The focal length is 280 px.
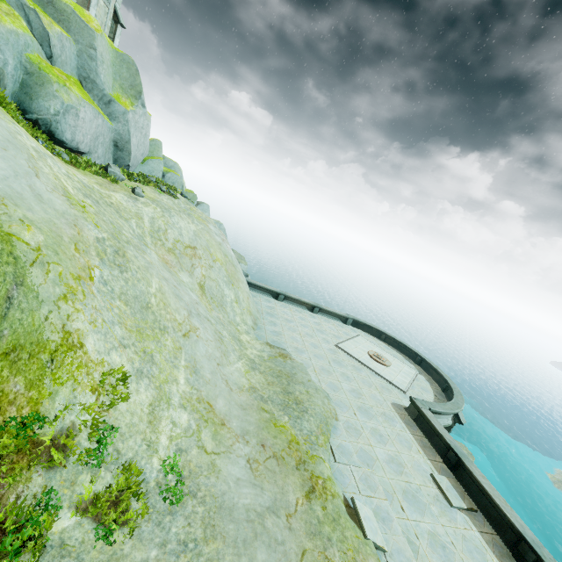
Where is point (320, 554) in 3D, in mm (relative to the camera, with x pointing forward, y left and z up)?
(7000, -973, -6814)

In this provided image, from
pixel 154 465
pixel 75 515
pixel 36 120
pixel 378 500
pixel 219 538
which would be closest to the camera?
pixel 75 515

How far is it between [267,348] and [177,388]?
25.8 feet

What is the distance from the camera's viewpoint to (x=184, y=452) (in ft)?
25.5

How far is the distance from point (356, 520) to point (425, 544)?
2864 mm

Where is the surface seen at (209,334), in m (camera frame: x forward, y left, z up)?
(12.25, 3.12, -2.32)

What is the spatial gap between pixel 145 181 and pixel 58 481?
56.9 feet

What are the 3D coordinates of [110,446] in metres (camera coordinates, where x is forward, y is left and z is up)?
(6.64, 4.04, -3.91)

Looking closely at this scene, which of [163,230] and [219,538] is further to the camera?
[163,230]

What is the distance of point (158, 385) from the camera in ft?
27.6

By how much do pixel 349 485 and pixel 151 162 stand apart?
24087 mm

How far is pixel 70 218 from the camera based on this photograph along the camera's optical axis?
823 cm

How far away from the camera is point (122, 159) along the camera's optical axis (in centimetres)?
1853

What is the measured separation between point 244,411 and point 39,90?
54.1 ft

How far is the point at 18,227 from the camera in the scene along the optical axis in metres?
6.24

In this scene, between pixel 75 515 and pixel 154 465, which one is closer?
pixel 75 515

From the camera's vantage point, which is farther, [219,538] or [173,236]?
[173,236]

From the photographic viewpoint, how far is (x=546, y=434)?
7031 centimetres

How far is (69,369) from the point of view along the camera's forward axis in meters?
6.42

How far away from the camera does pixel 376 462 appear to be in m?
11.7

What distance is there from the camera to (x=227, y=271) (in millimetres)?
18828

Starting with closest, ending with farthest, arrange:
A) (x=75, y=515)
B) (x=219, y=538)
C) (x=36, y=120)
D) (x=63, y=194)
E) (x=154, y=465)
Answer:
(x=75, y=515)
(x=219, y=538)
(x=154, y=465)
(x=63, y=194)
(x=36, y=120)

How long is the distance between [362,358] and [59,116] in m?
22.8
